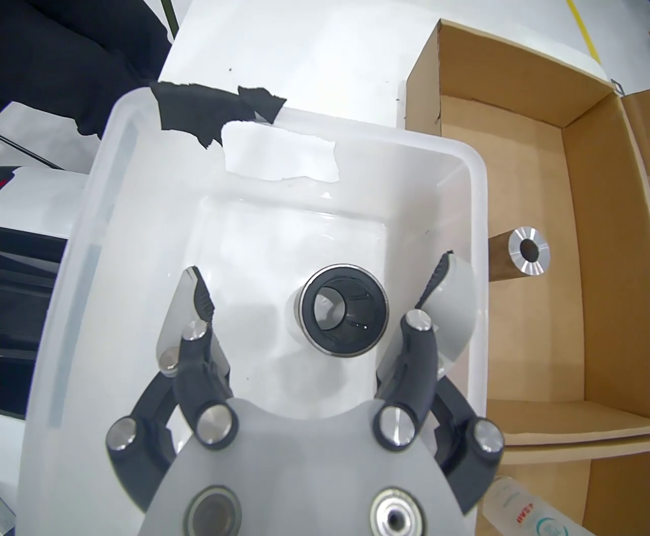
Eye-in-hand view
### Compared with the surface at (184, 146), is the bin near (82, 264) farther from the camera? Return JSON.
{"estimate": false}

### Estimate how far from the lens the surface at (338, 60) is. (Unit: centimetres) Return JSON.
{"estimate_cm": 25.4}

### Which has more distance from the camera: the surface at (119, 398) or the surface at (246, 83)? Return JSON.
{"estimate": "surface at (246, 83)"}

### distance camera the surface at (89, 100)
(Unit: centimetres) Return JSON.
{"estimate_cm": 34.4}

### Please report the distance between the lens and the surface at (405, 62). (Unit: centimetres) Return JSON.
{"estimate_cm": 26.4}

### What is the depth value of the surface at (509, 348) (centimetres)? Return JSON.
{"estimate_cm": 20.7}

